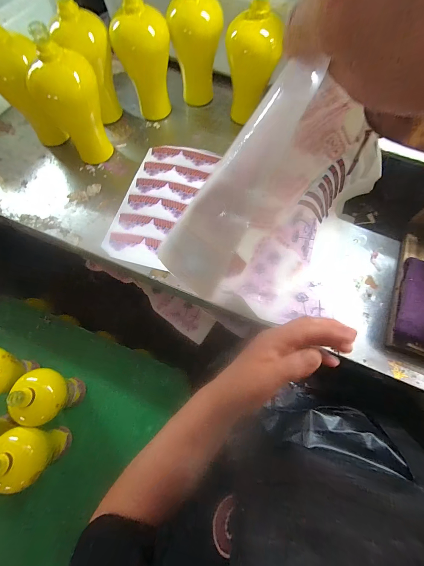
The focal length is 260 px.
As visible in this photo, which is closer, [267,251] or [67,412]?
[267,251]

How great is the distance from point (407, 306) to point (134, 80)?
64.8cm

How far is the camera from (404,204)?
495 mm

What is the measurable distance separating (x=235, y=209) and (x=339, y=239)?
347 millimetres

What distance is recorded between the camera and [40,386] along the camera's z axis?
553 mm

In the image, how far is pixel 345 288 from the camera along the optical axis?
454 mm

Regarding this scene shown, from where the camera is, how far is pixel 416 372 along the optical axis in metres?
0.396

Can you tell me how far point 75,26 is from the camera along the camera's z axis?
0.461 metres

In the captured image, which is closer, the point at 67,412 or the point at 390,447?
the point at 390,447

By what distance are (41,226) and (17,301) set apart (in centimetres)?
42.0

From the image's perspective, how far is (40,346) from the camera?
76.7 centimetres

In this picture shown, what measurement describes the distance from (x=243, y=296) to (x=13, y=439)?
546 mm

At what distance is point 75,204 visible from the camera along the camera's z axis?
536 mm

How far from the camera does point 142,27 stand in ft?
1.538

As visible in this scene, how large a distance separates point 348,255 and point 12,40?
2.217ft

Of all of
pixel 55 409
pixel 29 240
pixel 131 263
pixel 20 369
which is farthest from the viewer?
pixel 29 240

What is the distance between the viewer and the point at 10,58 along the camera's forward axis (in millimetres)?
447

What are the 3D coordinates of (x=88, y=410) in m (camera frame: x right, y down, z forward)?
(-0.322, 0.331, 0.689)

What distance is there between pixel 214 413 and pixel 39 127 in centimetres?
65.7

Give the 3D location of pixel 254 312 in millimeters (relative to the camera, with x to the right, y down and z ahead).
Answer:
(66, 45, 411)

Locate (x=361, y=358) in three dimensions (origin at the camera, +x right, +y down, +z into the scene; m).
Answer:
(0.231, 0.117, 0.410)

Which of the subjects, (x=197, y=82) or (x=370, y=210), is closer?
(x=370, y=210)

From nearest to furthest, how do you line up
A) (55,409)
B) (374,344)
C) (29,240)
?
(374,344) < (55,409) < (29,240)
